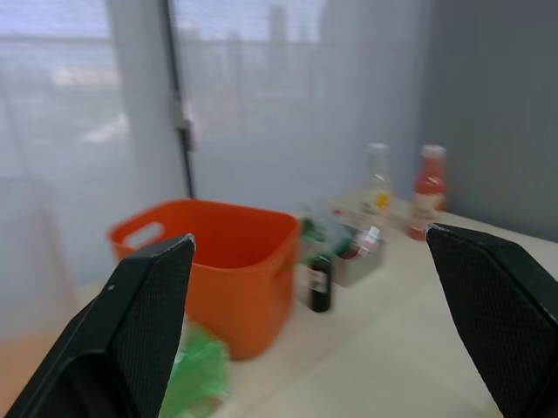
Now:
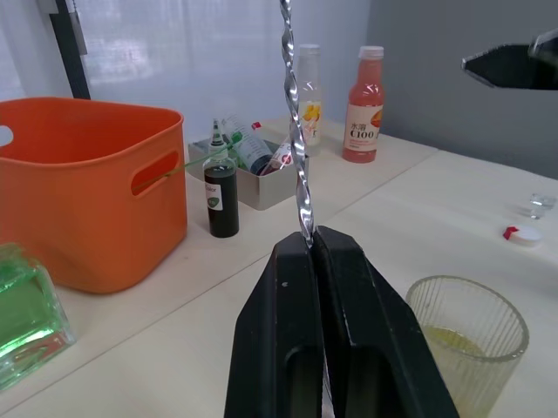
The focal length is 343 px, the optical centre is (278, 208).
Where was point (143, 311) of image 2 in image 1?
[274, 375]
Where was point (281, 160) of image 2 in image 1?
[363, 246]
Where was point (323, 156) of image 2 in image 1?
[393, 235]
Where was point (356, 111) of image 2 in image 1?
[419, 197]
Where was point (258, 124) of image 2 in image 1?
[338, 211]
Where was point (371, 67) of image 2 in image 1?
[433, 163]
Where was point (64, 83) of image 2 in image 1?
[178, 175]
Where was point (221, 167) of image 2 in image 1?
[321, 257]
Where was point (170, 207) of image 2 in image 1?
[287, 291]
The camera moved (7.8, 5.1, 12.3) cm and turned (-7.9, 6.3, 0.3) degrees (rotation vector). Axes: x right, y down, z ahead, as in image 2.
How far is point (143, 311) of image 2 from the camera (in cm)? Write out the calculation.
In image 1: (274, 375)
Lens distortion: small
Corrected for the turn = (274, 375) rotated by (7.9, -6.3, -0.3) degrees = (238, 321)
Disparity in x = 238 − 143 = 95 px
Pixels from centre = 238 − 278 = -40 px
Depth = (focal length × move right − pixels from centre × move ahead) ÷ disparity = (343 × 7.8 − (-40) × 12.3) ÷ 95 = (2675.4 − (-492)) ÷ 95 = 3167.4 ÷ 95 = 33.3 cm
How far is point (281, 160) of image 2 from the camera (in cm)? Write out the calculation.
In image 1: (363, 246)
Lens distortion: small
Corrected for the turn = (363, 246) rotated by (7.9, -6.3, -0.3) degrees = (324, 198)
Disparity in x = 324 − 281 = 43 px
Pixels from centre = 324 − 278 = 46 px
Depth = (focal length × move right − pixels from centre × move ahead) ÷ disparity = (343 × 7.8 − 46 × 12.3) ÷ 43 = (2675.4 − 565.8) ÷ 43 = 2109.6 ÷ 43 = 49.1 cm
